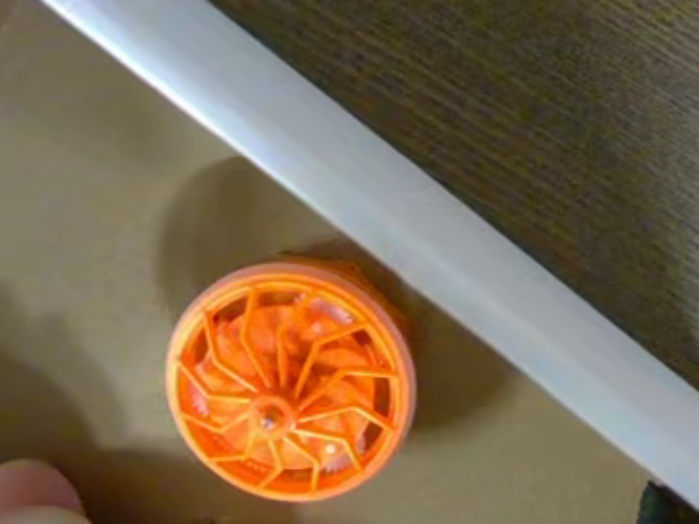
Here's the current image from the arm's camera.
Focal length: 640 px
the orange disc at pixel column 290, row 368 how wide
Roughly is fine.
~5 cm
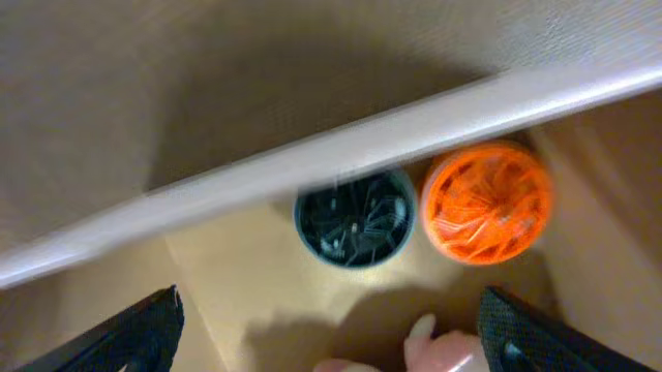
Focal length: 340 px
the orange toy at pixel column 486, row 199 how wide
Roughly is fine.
~5 cm
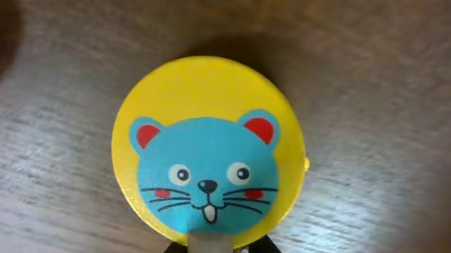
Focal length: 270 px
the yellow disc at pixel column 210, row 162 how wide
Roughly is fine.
~5 cm
